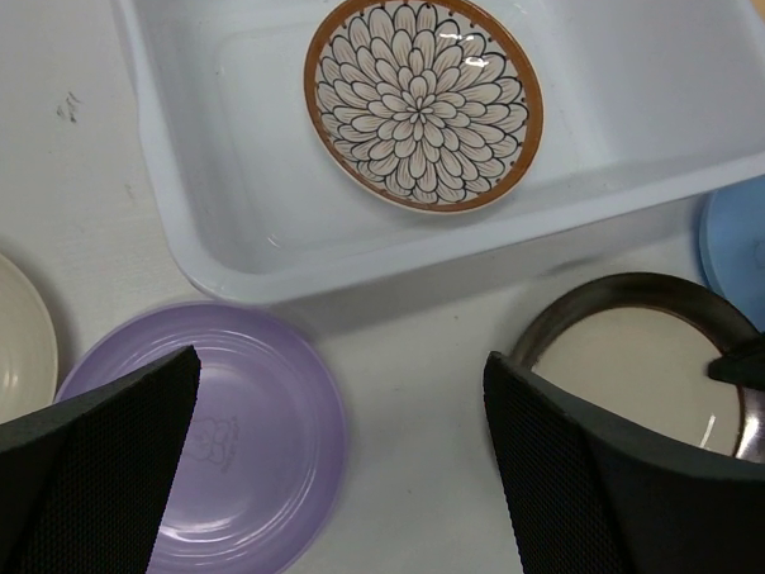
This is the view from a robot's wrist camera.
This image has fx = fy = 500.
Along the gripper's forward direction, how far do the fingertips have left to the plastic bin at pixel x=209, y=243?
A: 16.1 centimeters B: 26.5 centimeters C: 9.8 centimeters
C
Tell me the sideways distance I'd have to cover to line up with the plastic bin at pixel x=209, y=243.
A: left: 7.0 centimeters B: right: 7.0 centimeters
A
